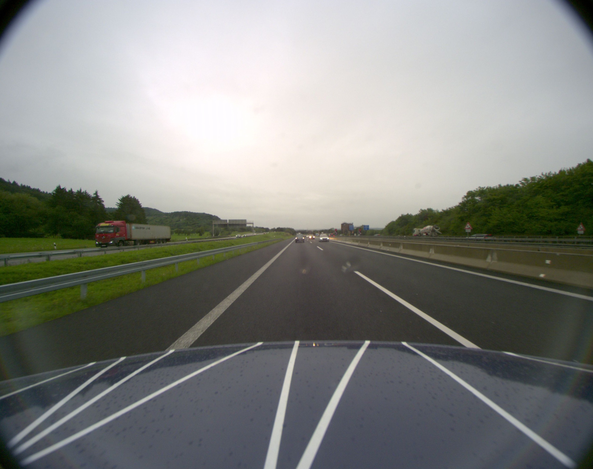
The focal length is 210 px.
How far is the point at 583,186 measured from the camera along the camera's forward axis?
116ft

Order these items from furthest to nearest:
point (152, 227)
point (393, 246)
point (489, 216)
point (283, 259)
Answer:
point (489, 216) → point (152, 227) → point (393, 246) → point (283, 259)

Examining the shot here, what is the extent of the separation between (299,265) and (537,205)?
178ft

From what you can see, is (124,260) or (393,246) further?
(393,246)

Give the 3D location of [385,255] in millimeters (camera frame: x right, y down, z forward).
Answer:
(6145, 1317, 14632)

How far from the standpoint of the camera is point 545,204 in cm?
3739

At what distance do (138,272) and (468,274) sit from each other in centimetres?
1174

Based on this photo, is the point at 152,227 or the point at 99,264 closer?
the point at 99,264

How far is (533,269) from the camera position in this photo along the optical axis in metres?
6.38

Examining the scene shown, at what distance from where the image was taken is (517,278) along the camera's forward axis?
6.70 meters

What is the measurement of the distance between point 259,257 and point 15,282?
35.5 ft

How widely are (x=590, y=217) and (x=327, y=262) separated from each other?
4815 centimetres

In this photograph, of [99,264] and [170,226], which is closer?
[99,264]

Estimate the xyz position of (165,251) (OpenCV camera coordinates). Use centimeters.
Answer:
(-942, 102, 1488)

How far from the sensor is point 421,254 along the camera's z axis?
1220 cm

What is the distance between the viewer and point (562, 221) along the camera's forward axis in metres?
35.0

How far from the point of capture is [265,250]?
22588 millimetres

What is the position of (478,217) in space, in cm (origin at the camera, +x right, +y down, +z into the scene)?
(4591, -486, 5297)

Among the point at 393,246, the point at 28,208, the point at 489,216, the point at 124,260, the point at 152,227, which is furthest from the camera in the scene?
the point at 28,208

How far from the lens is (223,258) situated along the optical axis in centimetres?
1435

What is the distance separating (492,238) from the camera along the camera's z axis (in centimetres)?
2470

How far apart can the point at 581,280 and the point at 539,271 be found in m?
0.96

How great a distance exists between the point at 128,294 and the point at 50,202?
90.7 metres
